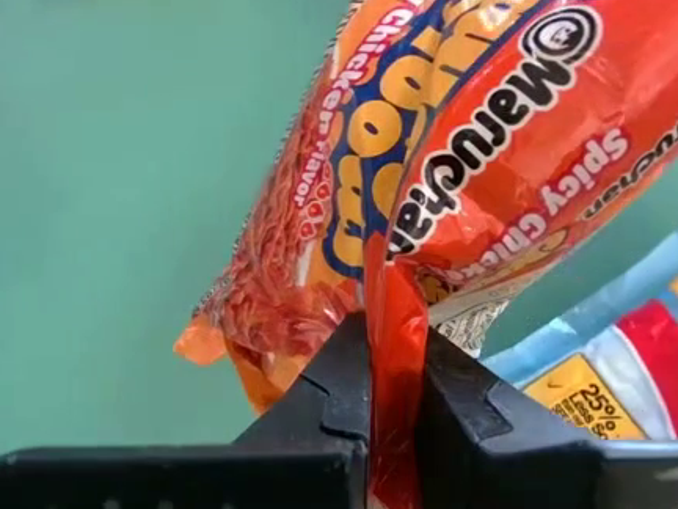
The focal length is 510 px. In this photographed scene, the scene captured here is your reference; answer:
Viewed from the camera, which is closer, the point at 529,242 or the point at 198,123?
the point at 529,242

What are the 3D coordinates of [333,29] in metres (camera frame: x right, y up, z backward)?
(-0.002, 0.111, -0.251)

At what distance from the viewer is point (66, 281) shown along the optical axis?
25.5 cm

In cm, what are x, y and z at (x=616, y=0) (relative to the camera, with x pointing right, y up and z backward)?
(3.9, 3.6, -7.1)

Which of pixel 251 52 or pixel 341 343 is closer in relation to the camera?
pixel 341 343

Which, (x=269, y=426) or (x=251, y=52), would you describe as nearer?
(x=269, y=426)

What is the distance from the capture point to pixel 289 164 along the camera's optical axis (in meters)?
0.121

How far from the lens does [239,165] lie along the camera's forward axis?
0.245m

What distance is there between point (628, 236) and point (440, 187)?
0.496ft

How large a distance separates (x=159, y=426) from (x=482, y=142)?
0.662 ft

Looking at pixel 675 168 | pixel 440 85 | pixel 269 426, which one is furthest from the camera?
pixel 675 168

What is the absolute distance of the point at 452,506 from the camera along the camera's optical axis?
0.215 ft

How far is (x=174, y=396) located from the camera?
22.5 centimetres

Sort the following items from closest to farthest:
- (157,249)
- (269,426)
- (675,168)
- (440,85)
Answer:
(269,426) < (440,85) < (675,168) < (157,249)

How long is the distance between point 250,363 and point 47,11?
289 millimetres

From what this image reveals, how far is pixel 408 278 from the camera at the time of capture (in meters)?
0.079

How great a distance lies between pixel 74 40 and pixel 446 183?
0.971ft

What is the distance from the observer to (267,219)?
126 millimetres

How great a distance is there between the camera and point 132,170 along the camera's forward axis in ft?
0.856

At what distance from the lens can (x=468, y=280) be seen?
0.266 feet

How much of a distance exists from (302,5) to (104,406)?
217 millimetres

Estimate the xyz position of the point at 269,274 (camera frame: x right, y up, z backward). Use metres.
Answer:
(-0.017, -0.005, -0.122)

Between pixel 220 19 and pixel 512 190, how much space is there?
0.798ft
